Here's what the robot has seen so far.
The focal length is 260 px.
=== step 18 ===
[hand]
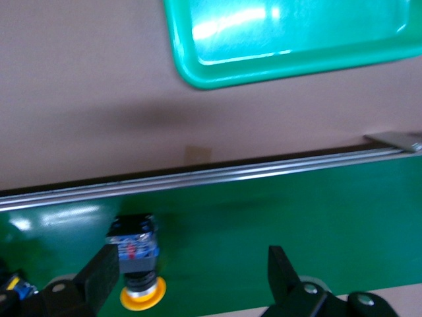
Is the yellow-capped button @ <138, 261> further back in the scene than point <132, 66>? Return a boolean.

False

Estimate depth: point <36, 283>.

23 centimetres

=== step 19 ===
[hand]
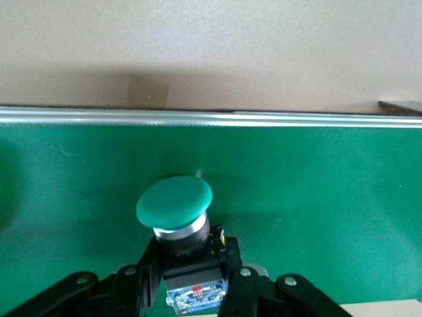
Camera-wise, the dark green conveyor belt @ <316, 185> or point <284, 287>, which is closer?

Point <284, 287>

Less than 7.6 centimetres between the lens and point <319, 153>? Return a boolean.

False

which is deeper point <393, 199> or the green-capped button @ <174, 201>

Point <393, 199>

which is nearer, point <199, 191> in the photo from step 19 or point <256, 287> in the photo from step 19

Point <256, 287> in the photo from step 19

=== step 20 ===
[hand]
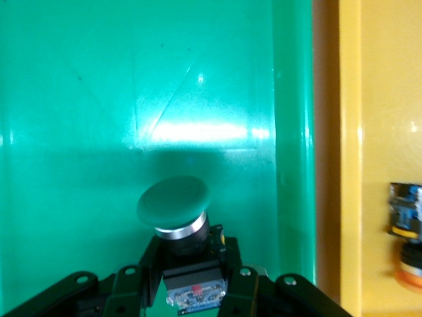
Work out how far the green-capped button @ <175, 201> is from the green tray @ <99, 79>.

12 centimetres

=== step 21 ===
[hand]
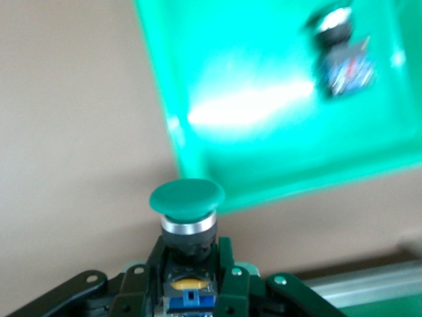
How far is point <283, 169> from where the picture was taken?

26 centimetres

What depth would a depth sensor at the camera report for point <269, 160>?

26 centimetres

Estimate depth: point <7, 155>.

27 centimetres

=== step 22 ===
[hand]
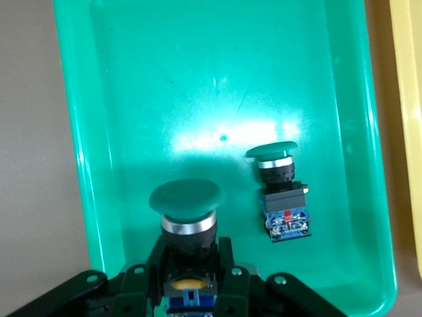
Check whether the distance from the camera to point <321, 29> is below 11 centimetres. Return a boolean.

False

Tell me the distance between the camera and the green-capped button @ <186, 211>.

12 centimetres

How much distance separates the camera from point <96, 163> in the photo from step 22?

23 centimetres

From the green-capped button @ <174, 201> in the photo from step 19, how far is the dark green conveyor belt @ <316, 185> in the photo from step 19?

9 centimetres

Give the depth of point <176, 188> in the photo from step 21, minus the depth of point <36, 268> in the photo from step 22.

-9 centimetres

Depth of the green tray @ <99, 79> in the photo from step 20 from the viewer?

19 centimetres

